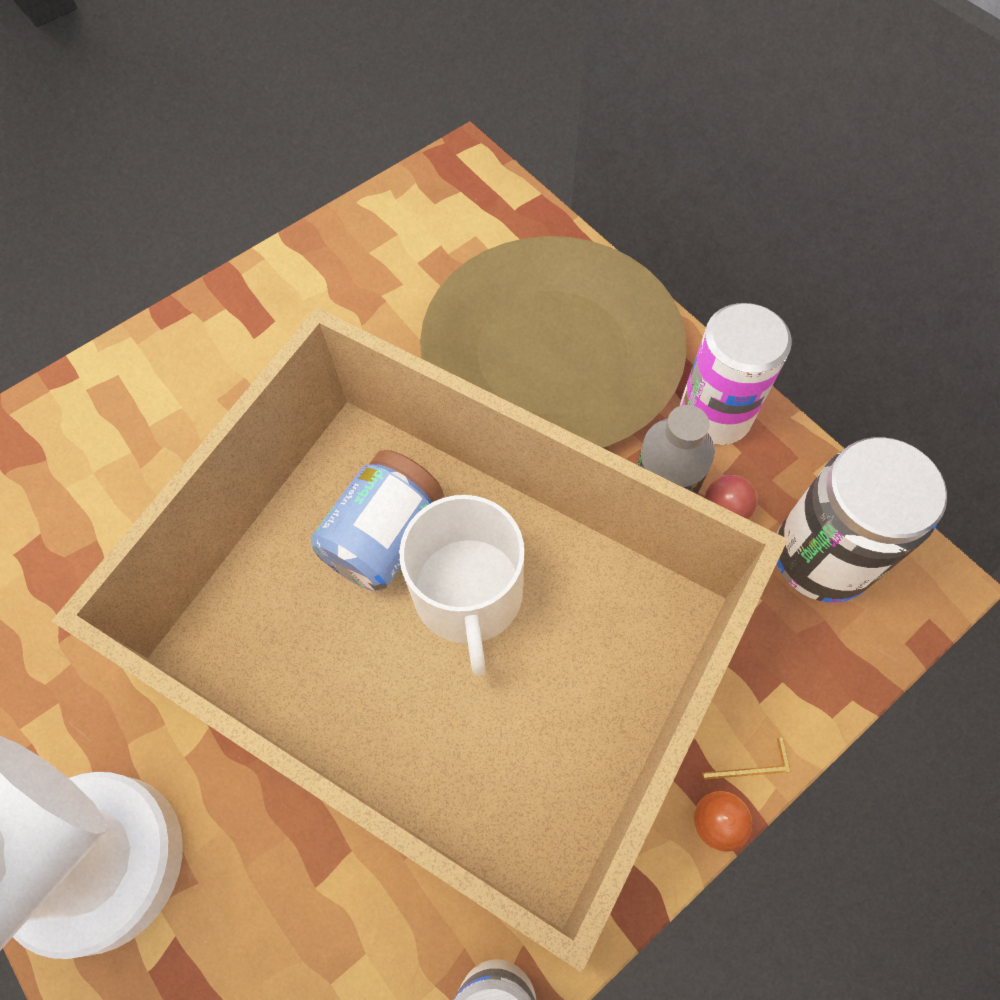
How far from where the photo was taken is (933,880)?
1235 millimetres

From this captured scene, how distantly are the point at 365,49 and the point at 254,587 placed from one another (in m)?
1.85

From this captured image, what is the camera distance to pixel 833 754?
2.007 feet

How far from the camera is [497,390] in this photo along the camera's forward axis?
2.459 ft

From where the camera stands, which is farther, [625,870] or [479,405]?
[479,405]

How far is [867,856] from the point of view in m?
1.25

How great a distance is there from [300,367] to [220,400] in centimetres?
14.7

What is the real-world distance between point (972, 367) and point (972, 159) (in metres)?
0.21

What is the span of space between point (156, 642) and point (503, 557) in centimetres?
28.7

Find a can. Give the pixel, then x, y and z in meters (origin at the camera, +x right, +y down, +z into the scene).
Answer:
(736,368), at (0.180, -0.100, 0.619)

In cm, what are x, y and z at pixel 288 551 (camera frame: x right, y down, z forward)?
(-17.9, 4.4, 68.6)

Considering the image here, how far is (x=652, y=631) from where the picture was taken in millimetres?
651

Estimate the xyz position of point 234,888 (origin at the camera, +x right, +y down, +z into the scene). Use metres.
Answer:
(-0.190, 0.277, 0.580)

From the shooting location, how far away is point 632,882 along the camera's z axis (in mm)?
577

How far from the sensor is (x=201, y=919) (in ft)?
1.88

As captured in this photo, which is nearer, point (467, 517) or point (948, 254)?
point (467, 517)

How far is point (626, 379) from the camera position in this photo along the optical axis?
75.0 cm

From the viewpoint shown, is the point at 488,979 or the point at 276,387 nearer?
the point at 488,979

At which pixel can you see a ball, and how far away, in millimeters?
(733, 495), 658 millimeters
